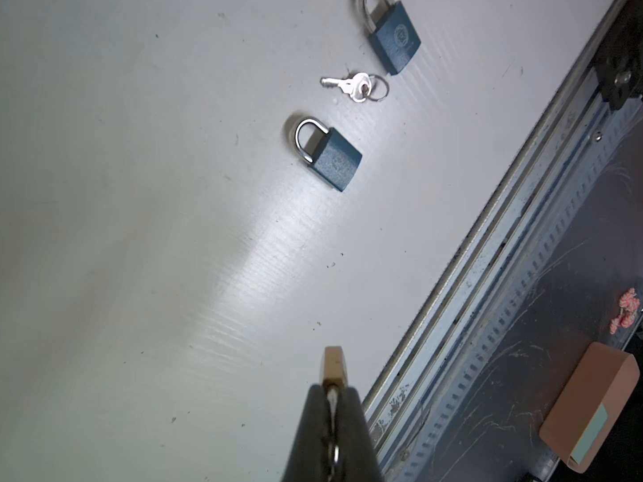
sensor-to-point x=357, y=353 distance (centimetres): 22.9
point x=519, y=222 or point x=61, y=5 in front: point x=61, y=5
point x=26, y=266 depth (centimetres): 12.8
